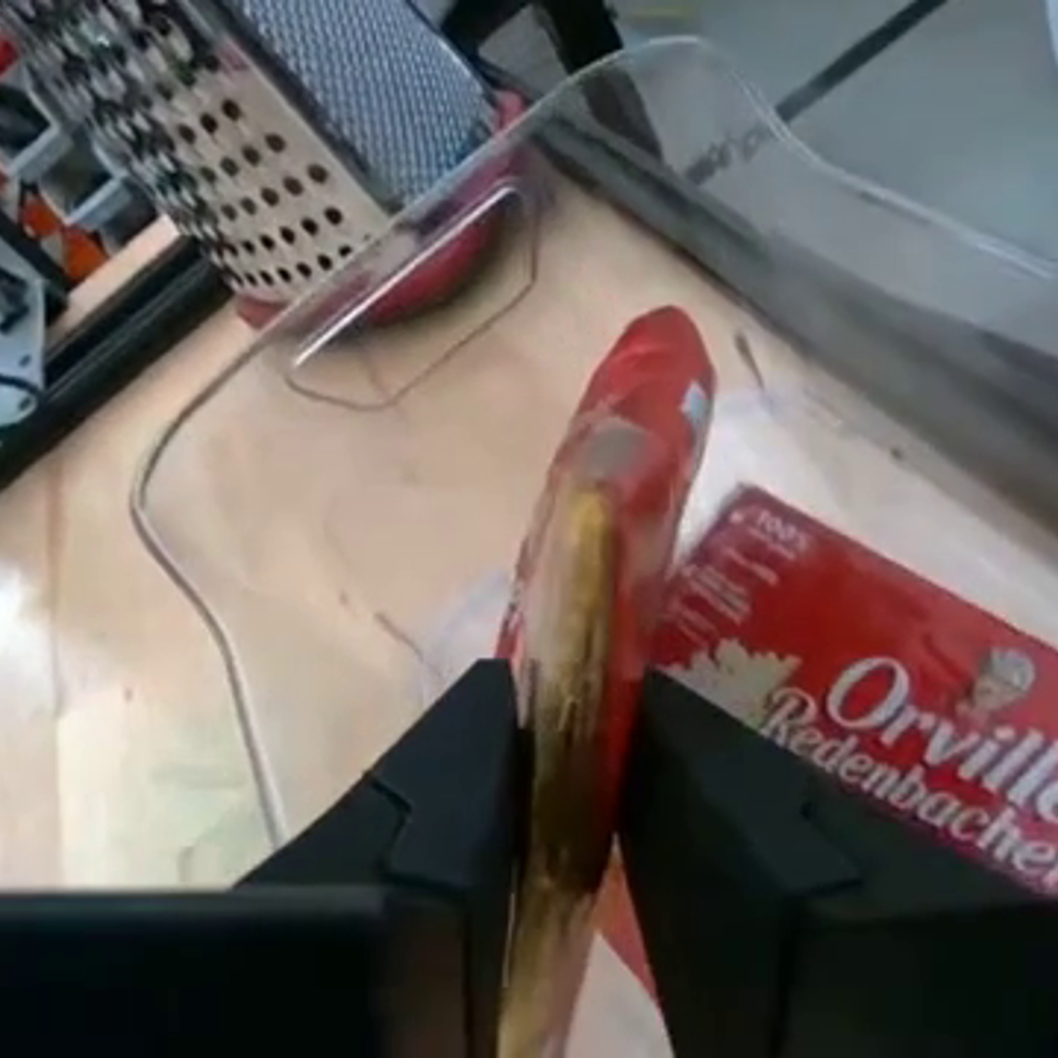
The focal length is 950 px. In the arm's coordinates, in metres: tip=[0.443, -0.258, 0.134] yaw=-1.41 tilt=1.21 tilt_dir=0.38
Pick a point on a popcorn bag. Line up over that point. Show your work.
Popcorn bag: pixel (586, 559)
Going straight down, the gripper lands at: (830, 1012)
Gap right in the image ~ 0.013 m (as if seen from straight overhead; perspective puts the point's pixel left of the landing spot)
Gap up in the image ~ -0.004 m
Image right, in the arm's axes = (cos(yaw), sin(yaw)) = (cos(-1.41), sin(-1.41)) = (0.160, -0.987)
Image up, in the arm's axes = (-sin(yaw), cos(yaw)) = (0.987, 0.160)
Move = gap right * image right + gap up * image up = 0.013 * (0.160, -0.987) + (-0.004) * (0.987, 0.160) = (-0.002, -0.013) m
Target = tip + move = (0.443, -0.258) + (-0.002, -0.013) = (0.441, -0.271) m
Distance to move = sqrt((-0.002)**2 + (-0.013)**2) = 0.013 m
Lined up before moving (within 0.02 m)? 0.013 < 0.02, so yes
